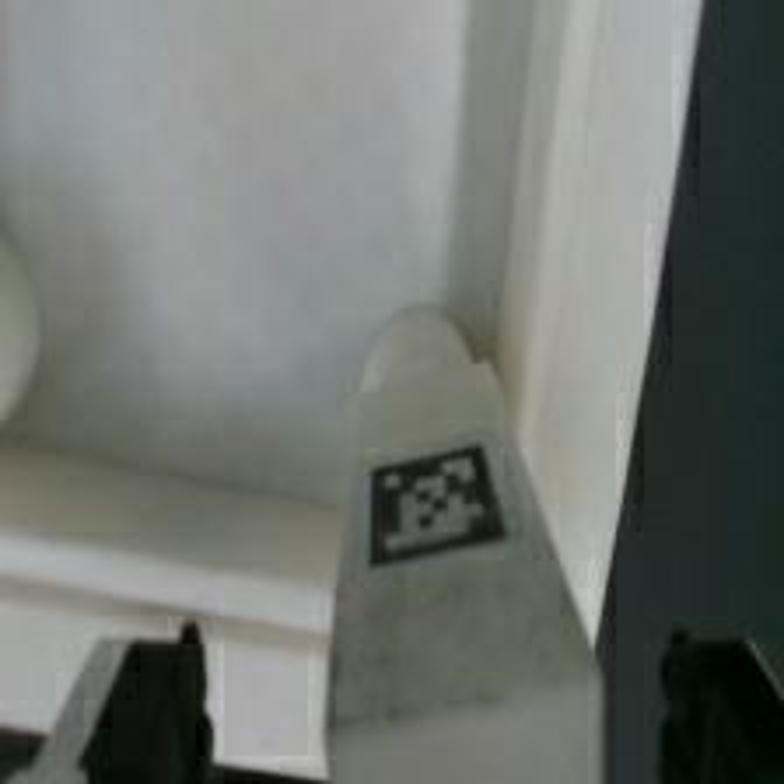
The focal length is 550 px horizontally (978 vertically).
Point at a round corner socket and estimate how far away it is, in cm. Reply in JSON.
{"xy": [418, 337], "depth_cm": 13.3}
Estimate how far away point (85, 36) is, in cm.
12.7
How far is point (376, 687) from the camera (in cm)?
6.4
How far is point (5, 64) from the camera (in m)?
0.126
